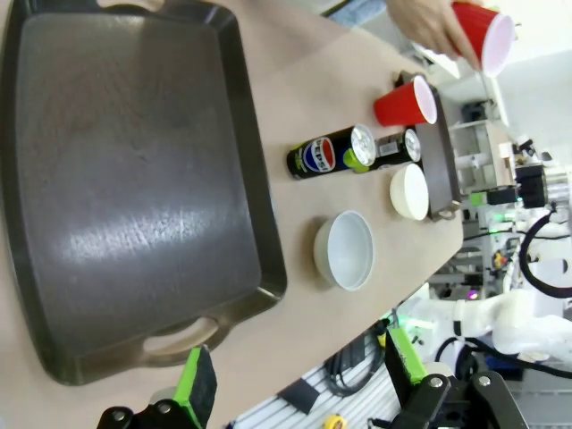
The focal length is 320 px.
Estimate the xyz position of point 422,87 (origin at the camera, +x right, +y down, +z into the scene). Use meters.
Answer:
(0.274, -0.258, 0.544)

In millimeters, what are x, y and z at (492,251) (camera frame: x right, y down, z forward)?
(1722, 244, 2227)

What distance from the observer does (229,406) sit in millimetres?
360

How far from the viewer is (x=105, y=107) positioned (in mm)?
284

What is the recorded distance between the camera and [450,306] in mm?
922

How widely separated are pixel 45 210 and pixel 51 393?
6.73 inches

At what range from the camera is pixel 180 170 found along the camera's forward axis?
13.67 inches

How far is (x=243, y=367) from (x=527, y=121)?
16.171 ft

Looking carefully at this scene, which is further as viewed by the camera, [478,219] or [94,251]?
[478,219]

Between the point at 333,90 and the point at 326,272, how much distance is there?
1.051 feet

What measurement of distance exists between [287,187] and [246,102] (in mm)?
134

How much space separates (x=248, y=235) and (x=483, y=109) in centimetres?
472.7

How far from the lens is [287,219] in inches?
17.97

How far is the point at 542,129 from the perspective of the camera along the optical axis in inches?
130.62

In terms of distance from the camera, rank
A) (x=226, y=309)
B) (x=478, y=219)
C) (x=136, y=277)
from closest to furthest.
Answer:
(x=136, y=277)
(x=226, y=309)
(x=478, y=219)

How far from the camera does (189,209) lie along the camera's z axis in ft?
1.156

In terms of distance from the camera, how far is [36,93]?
0.755ft

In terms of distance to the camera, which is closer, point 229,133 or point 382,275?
point 229,133

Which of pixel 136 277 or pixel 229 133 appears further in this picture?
pixel 229 133

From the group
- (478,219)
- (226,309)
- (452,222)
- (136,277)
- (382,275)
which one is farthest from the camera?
(478,219)

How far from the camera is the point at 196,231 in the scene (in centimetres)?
35.6

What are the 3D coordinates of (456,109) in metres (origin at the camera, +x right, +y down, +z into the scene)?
(2.544, -1.609, 3.991)

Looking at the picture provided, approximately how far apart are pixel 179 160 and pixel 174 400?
290mm
